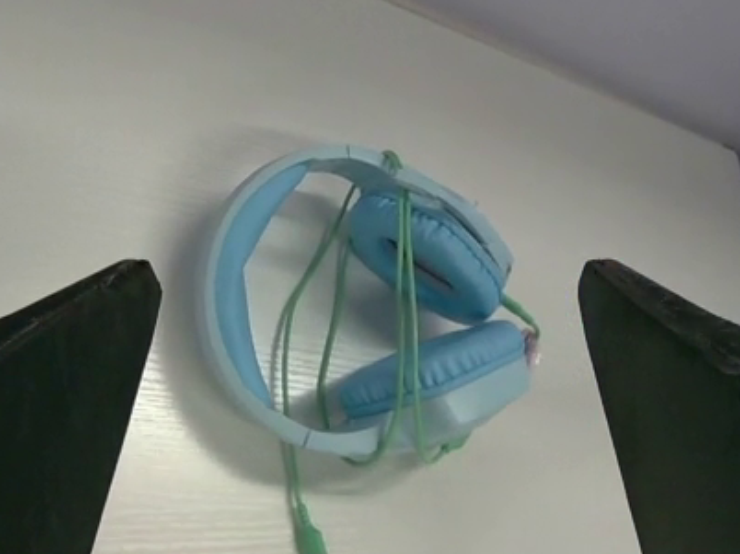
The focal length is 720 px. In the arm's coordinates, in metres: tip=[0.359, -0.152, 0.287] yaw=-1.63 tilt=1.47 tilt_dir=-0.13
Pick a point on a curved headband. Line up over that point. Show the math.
Curved headband: at (264, 192)
Where the gripper would land: (64, 482)
Offset right in the image ≈ 0.063 m
Offset up in the image ≈ 0.156 m
Image right, in the arm's axes = (cos(yaw), sin(yaw)) = (cos(-1.63), sin(-1.63)) = (-0.059, -0.998)
Image up, in the arm's axes = (-sin(yaw), cos(yaw)) = (0.998, -0.059)
Move = offset right × image right + offset up × image up = 0.063 × (-0.059, -0.998) + 0.156 × (0.998, -0.059) = (0.152, -0.072) m
New position = tip + move = (0.359, -0.152) + (0.152, -0.072) = (0.511, -0.224) m
Length of the move = √(0.152² + (-0.072)²) = 0.168 m
Lined up before moving (within 0.02 m)? 0.168 ≥ 0.02, so no
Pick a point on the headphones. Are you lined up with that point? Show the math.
Headphones: at (472, 369)
Where the gripper would land: (64, 482)
Offset right in the image ≈ 0.179 m
Offset up in the image ≈ 0.063 m
Image right, in the arm's axes = (cos(yaw), sin(yaw)) = (cos(-1.63), sin(-1.63)) = (-0.059, -0.998)
Image up, in the arm's axes = (-sin(yaw), cos(yaw)) = (0.998, -0.059)
Move = offset right × image right + offset up × image up = 0.179 × (-0.059, -0.998) + 0.063 × (0.998, -0.059) = (0.052, -0.182) m
New position = tip + move = (0.359, -0.152) + (0.052, -0.182) = (0.411, -0.334) m
Length of the move = √(0.052² + (-0.182)²) = 0.189 m
Lined up (within 0.02 m)? 0.189 ≥ 0.02, so no
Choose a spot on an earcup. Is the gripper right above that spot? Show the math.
Earcup: at (459, 280)
Where the gripper would land: (64, 482)
Offset right in the image ≈ 0.189 m
Offset up in the image ≈ 0.125 m
Image right, in the arm's axes = (cos(yaw), sin(yaw)) = (cos(-1.63), sin(-1.63)) = (-0.059, -0.998)
Image up, in the arm's axes = (-sin(yaw), cos(yaw)) = (0.998, -0.059)
Move = offset right × image right + offset up × image up = 0.189 × (-0.059, -0.998) + 0.125 × (0.998, -0.059) = (0.114, -0.196) m
New position = tip + move = (0.359, -0.152) + (0.114, -0.196) = (0.473, -0.348) m
Length of the move = √(0.114² + (-0.196)²) = 0.227 m
Lined up (within 0.02 m)? 0.227 ≥ 0.02, so no
